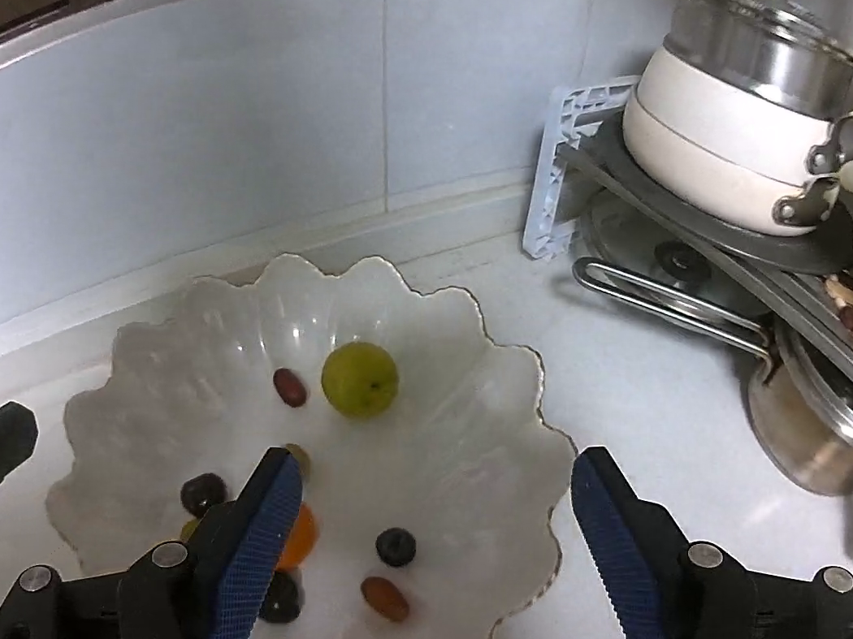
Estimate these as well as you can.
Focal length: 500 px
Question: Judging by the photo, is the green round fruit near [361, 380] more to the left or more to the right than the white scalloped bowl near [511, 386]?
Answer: left

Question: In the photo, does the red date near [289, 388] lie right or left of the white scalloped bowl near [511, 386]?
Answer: left

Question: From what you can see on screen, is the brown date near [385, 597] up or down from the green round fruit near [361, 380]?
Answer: down

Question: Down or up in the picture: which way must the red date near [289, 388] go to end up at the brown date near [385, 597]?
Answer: down

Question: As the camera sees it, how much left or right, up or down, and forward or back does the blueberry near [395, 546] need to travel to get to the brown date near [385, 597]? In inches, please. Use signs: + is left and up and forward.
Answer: 0.2, -0.8, -0.8

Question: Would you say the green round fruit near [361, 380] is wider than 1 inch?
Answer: yes

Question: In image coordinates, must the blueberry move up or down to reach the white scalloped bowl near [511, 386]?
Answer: up

